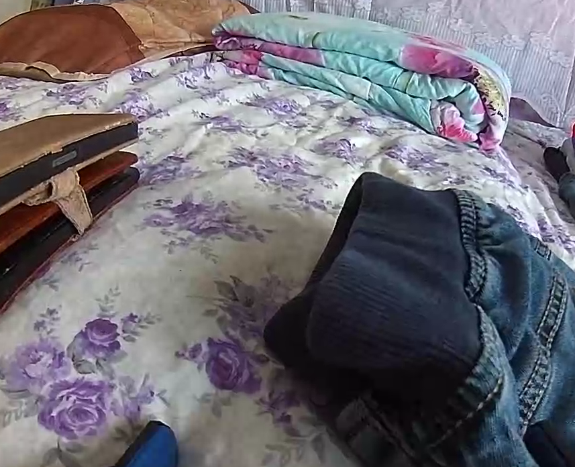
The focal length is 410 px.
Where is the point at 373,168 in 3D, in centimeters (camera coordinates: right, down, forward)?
(6.8, -5.4, 33.0)

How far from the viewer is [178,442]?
96mm

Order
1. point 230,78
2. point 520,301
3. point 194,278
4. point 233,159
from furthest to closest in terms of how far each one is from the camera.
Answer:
point 230,78 → point 233,159 → point 194,278 → point 520,301

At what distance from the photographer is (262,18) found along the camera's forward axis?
58.6 centimetres

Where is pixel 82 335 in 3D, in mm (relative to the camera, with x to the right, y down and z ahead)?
(-68, 30, 120)

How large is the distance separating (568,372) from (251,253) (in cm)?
13.3

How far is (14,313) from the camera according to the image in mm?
122

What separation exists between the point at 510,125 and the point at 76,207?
80.5 centimetres

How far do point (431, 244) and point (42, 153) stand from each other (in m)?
0.160

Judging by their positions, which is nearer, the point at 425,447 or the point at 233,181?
the point at 425,447

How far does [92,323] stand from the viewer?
0.412 ft

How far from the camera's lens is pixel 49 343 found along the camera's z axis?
0.114 m

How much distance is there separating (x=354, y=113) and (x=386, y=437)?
0.423 metres

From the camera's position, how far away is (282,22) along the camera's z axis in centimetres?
56.9

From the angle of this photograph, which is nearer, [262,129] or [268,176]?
[268,176]

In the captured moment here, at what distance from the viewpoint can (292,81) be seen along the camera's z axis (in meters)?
0.565

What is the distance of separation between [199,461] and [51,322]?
0.072 m

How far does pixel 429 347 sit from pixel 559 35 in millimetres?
928

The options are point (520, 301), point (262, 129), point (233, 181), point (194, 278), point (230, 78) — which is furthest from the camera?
point (230, 78)

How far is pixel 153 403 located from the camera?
0.104m

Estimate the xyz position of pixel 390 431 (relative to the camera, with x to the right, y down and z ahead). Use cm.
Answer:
(2.7, 5.2, 9.7)

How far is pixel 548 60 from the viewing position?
71.6 cm
